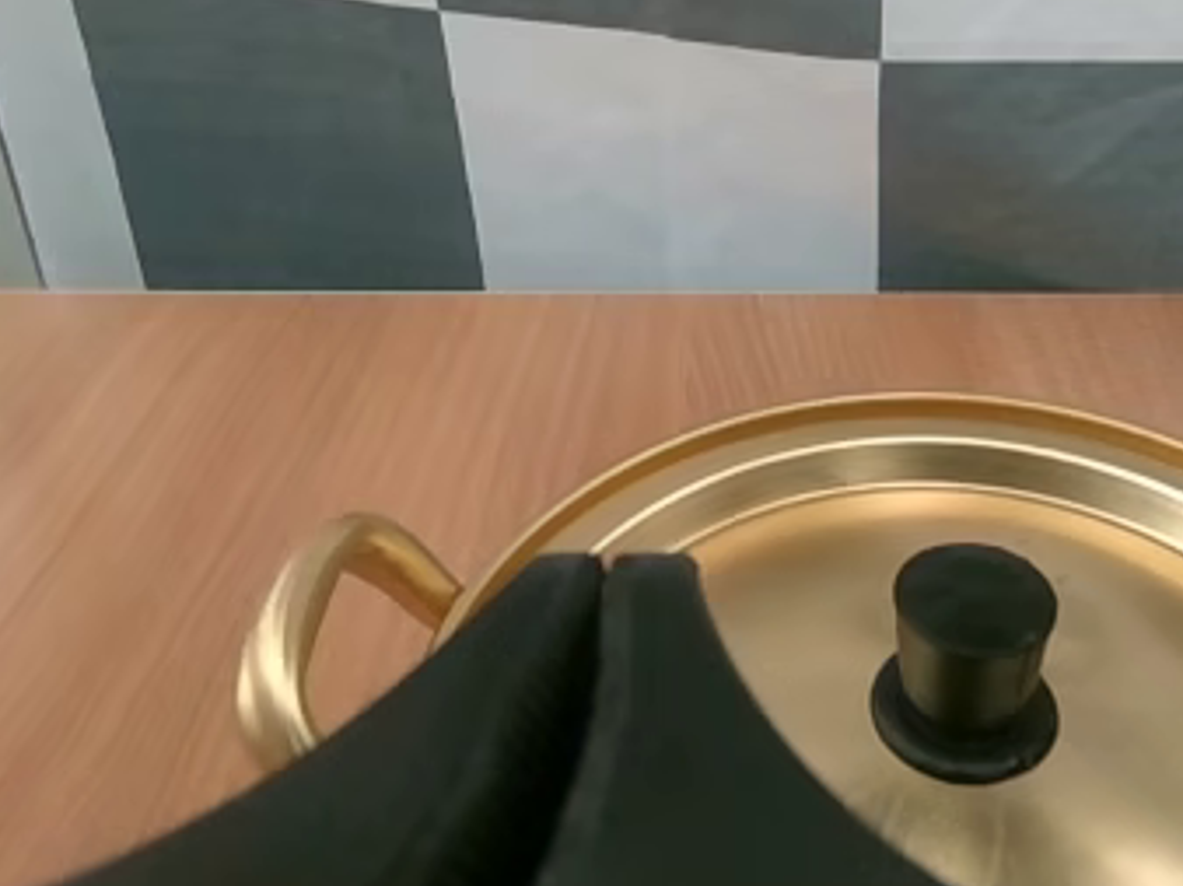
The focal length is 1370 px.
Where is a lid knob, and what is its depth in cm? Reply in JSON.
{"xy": [964, 705], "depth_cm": 18.9}
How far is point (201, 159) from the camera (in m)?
0.517
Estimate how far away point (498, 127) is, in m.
0.484
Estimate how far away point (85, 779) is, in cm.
28.8
